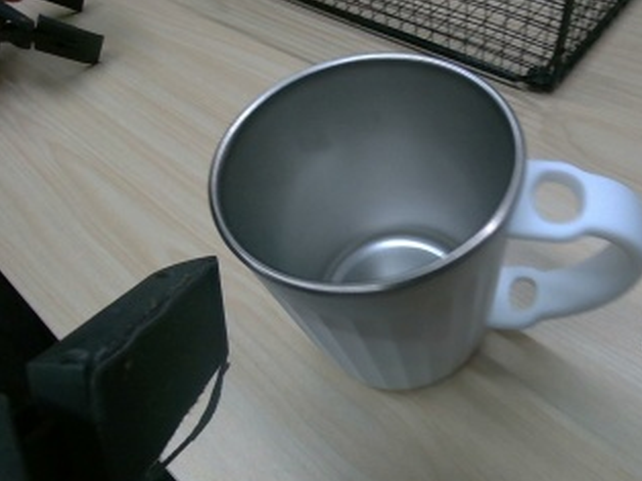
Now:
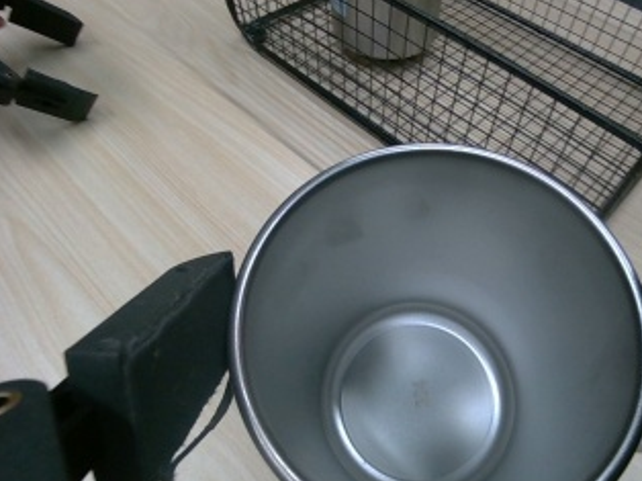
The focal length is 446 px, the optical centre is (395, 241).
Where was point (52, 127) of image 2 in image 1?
[72, 73]
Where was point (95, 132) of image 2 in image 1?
[108, 69]
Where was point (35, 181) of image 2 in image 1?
[65, 112]
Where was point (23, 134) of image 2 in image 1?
[50, 81]
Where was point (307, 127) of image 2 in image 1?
[294, 32]
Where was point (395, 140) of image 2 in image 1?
[375, 24]
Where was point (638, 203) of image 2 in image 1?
[622, 35]
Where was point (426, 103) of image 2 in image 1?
out of view
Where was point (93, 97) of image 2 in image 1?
[99, 37]
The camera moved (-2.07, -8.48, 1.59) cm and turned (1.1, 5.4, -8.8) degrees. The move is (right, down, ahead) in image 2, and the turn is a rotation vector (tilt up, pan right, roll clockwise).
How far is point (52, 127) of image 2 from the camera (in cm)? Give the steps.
In image 1: (72, 73)
Lens distortion: small
Without the rotation = (72, 73) rotated by (-1.1, -5.4, 8.8) degrees = (38, 17)
Parallax in y = 17 − 127 = -110 px
Pixels from centre = 17 − 241 = -224 px
Depth = (focal length × move down − pixels from centre × move ahead) ÷ parallax = (446 × (-8.48) − (-224) × 1.59) ÷ (-110) = (-3782.08 − (-356.16)) ÷ (-110) = -3425.92 ÷ (-110) = 31.1 cm
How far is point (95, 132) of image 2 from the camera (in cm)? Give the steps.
In image 1: (108, 69)
Lens distortion: small
Without the rotation = (108, 69) rotated by (-1.1, -5.4, 8.8) degrees = (79, 20)
Parallax in y = 20 − 132 = -112 px
Pixels from centre = 20 − 241 = -221 px
Depth = (focal length × move down − pixels from centre × move ahead) ÷ parallax = (446 × (-8.48) − (-221) × 1.59) ÷ (-112) = (-3782.08 − (-351.39)) ÷ (-112) = -3430.69 ÷ (-112) = 30.6 cm
